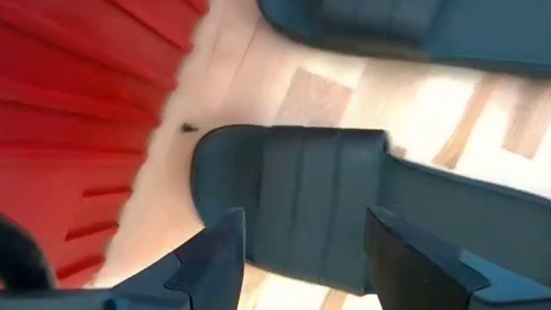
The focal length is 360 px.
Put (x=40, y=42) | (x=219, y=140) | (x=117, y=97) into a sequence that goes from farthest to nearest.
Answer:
1. (x=219, y=140)
2. (x=117, y=97)
3. (x=40, y=42)

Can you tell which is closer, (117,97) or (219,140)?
(117,97)

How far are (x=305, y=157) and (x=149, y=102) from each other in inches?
4.93

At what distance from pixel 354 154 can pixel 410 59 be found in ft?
0.288

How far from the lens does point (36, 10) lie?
0.144m

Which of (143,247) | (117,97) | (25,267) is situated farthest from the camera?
(143,247)

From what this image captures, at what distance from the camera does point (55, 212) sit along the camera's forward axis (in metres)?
0.210

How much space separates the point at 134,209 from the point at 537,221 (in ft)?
0.941

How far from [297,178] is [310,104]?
72 millimetres

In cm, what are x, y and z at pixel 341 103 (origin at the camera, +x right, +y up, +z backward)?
(4.9, 3.8, -26.4)

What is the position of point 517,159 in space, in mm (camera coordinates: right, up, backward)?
(165, -3, -242)

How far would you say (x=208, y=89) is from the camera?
28.3 centimetres

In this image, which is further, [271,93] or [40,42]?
[271,93]

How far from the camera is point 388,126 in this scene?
258 millimetres

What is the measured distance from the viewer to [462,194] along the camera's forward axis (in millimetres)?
225

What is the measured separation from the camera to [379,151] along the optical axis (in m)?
0.205

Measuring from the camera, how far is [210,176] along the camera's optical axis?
24.9 centimetres

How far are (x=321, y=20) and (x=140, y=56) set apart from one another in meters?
0.118

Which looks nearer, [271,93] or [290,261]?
[290,261]

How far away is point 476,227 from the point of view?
221mm

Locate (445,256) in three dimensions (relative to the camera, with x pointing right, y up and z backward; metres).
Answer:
(0.034, -0.020, -0.071)

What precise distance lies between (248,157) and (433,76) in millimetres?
143

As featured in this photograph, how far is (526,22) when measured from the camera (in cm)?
21.7
